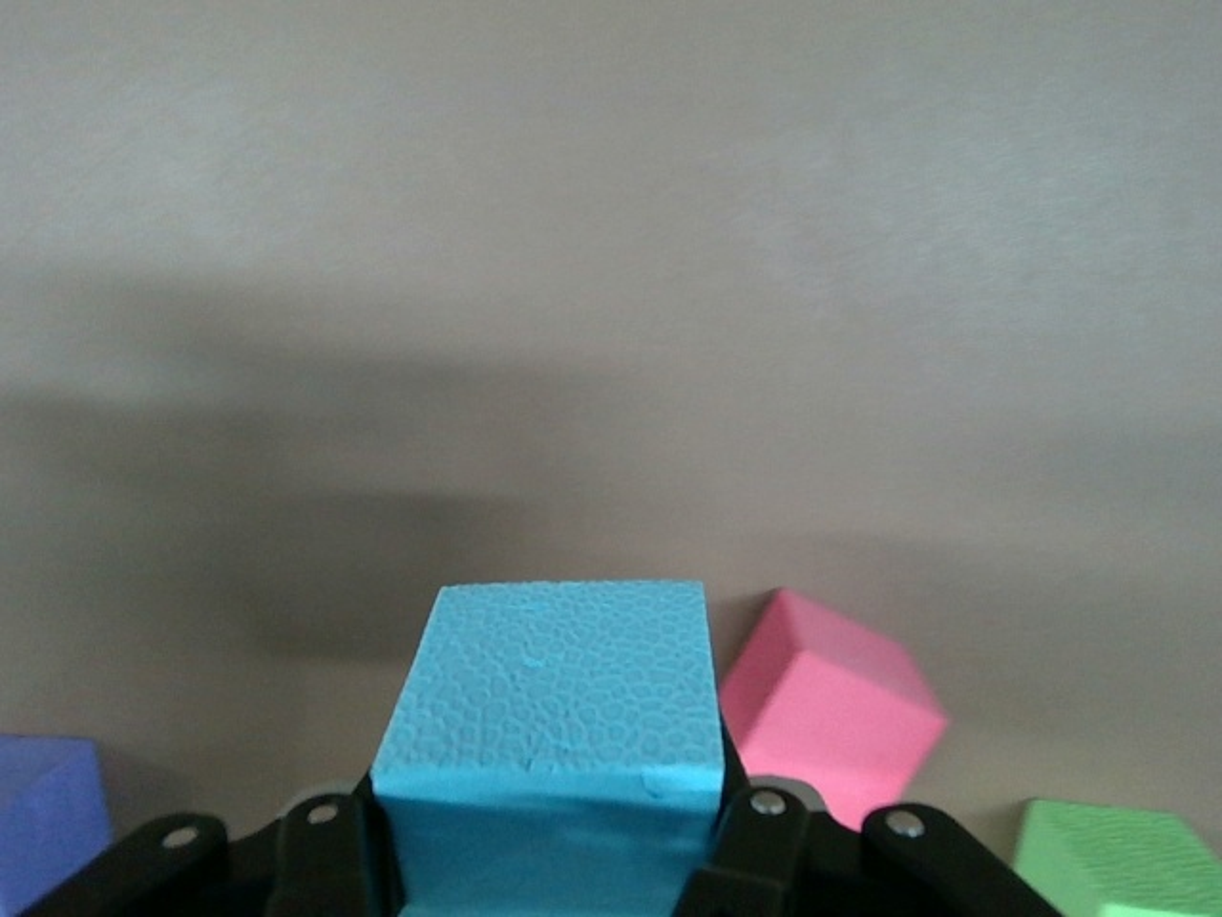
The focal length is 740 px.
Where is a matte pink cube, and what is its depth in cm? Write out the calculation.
Location: (829, 705)
Edges: (738, 662), (924, 761)
Size in pixels = sqrt((924 - 738)**2 + (761 - 662)**2) = 211 px
True size ~ 7.8 cm
Distance = focal length * true size / size in pixels = 740 * 7.8 / 211 = 27.4 cm
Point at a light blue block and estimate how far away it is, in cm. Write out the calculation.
Location: (548, 765)
Edges: (380, 748), (722, 748)
Size in pixels = 722 - 380 = 342 px
True size ~ 5.6 cm
Distance = focal length * true size / size in pixels = 740 * 5.6 / 342 = 12.1 cm
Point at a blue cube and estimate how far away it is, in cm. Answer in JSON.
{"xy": [52, 803], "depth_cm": 33.9}
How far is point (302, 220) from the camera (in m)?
0.299
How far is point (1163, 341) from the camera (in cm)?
28.0
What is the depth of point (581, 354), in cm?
30.1
